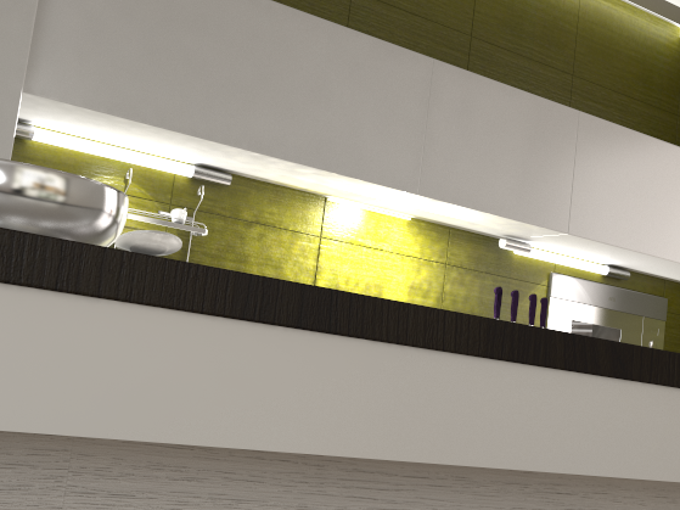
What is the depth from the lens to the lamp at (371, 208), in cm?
355.4
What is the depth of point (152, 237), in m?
2.966
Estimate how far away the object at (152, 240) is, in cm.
299.1
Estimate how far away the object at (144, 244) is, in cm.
298.9
